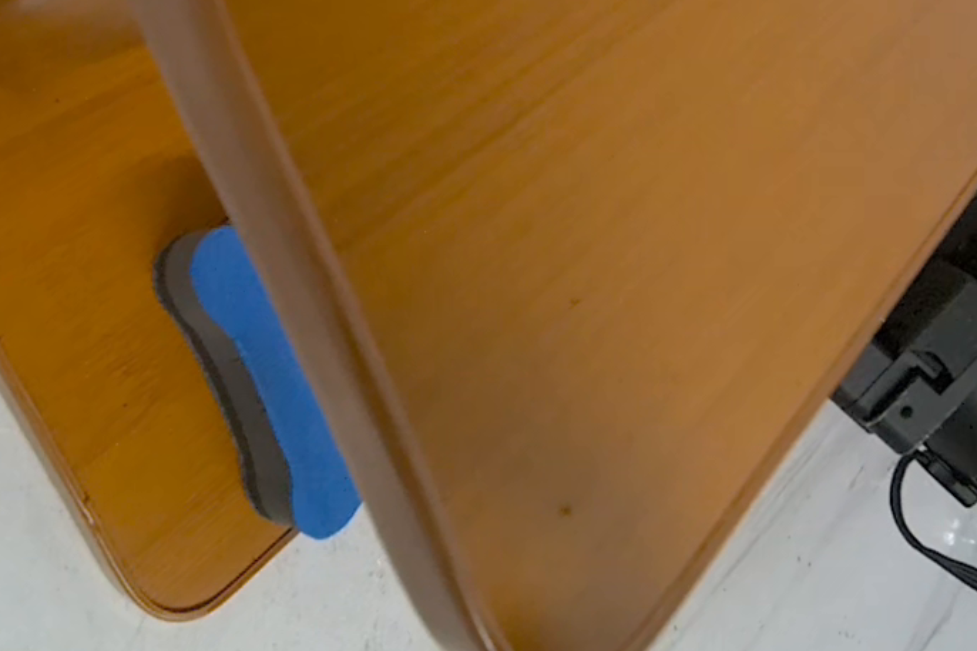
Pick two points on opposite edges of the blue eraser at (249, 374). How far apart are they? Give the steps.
Real size ~ 7.0 cm
Endpoints: (188, 236), (322, 536)
Size in the image = sqrt((322 - 188)**2 + (536 - 236)**2) = 329 px
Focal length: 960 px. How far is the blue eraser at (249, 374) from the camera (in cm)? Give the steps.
Depth = focal length * real size / size in the image = 960 * 7.0 / 329 = 20.4 cm
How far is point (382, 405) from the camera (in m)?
0.083
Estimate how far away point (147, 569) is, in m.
0.211
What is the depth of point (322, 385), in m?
0.085
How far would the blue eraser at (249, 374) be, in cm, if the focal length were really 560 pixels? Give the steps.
Depth = focal length * real size / size in the image = 560 * 7.0 / 329 = 11.9 cm
